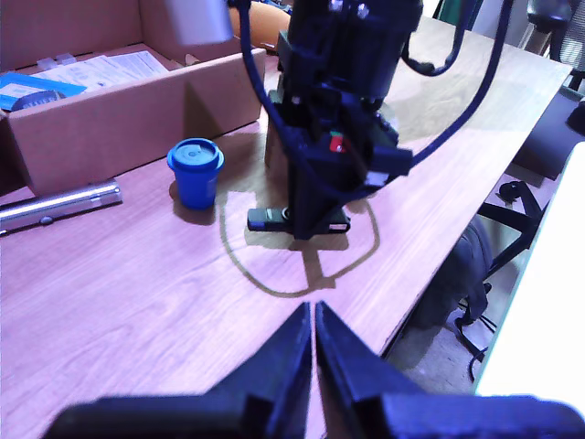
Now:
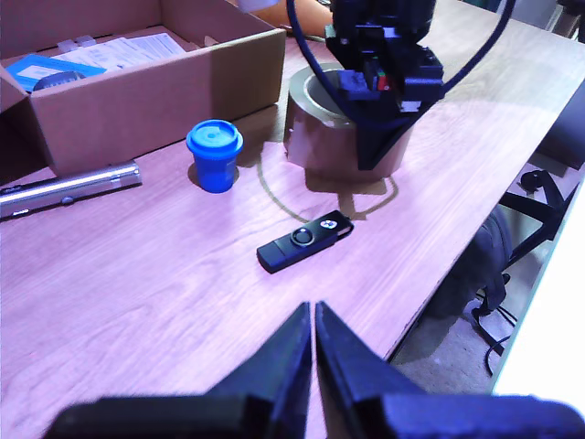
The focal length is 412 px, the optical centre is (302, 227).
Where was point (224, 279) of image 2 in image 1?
[206, 297]
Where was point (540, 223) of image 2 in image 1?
[519, 233]
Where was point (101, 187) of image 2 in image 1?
[81, 207]
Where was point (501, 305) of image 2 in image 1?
[483, 314]
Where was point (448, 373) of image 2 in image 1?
[433, 384]
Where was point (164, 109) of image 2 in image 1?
[145, 127]
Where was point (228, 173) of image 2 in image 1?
[209, 190]
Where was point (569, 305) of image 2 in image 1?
[544, 315]
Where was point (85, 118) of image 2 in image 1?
[64, 138]
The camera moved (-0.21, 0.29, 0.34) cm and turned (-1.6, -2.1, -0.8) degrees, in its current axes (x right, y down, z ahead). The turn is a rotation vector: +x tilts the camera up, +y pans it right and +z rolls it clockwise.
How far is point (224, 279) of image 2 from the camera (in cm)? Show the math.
Same point in image 1: (206, 297)
Lens distortion: small
Corrected for the turn = (206, 297) rotated by (1.6, 2.1, 0.8) degrees = (221, 283)
Parallax in y = 283 − 279 = 4 px, too small to triangulate
Depth by eye ≈ 24.9 cm
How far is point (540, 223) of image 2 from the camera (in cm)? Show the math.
Same point in image 1: (519, 233)
Lens distortion: small
Corrected for the turn = (519, 233) rotated by (1.6, 2.1, 0.8) degrees = (539, 225)
Parallax in y = 225 − 223 = 2 px, too small to triangulate
Depth by eye ≈ 150.8 cm
